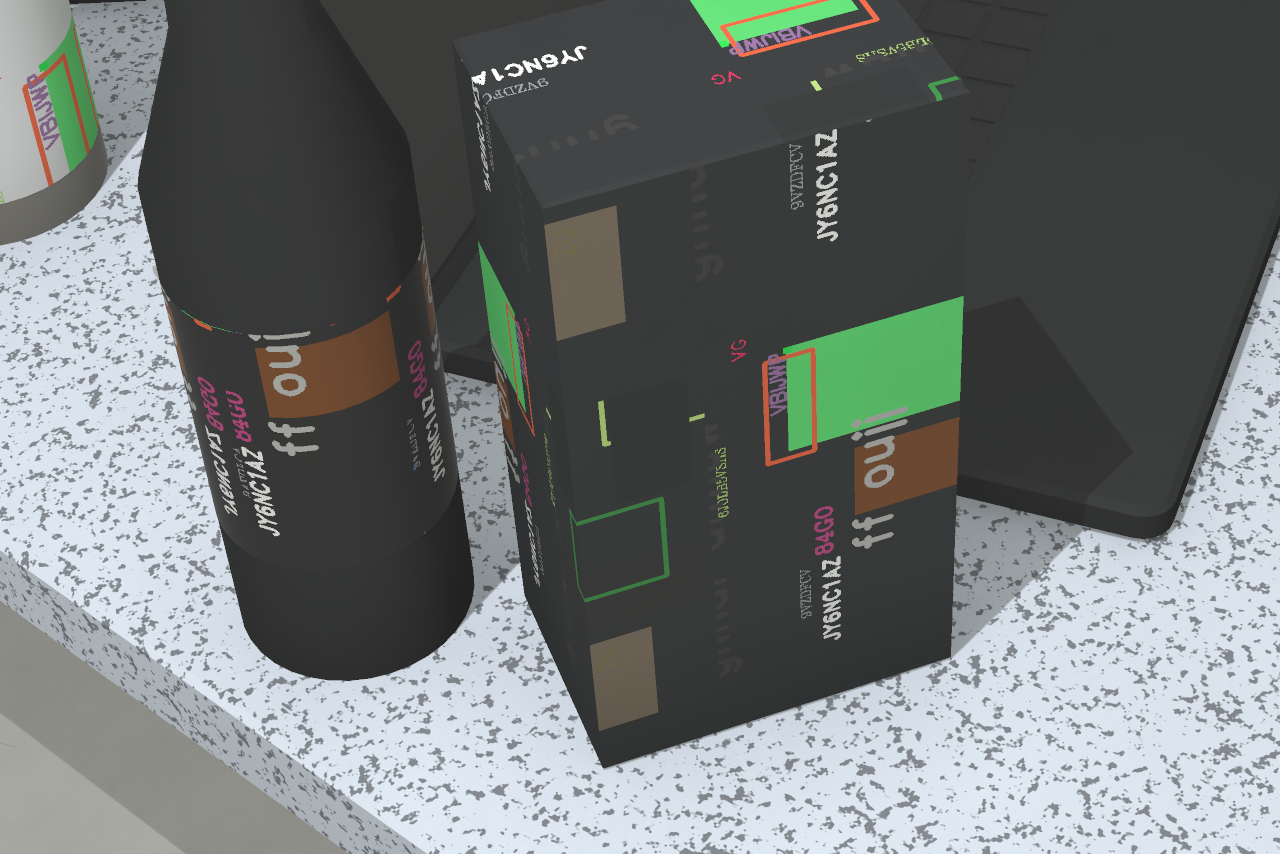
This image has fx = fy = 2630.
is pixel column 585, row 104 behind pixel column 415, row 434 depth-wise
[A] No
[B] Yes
[A]
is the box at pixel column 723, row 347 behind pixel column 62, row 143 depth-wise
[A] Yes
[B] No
[B]
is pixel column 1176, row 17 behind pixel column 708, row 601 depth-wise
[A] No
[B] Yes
[B]
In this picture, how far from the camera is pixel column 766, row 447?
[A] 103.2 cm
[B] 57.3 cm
[B]
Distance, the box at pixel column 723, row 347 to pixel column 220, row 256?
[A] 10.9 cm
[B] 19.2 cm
[A]
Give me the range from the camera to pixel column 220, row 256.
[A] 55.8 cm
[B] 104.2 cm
[A]
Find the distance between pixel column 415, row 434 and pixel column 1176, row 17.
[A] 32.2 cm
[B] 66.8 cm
[A]
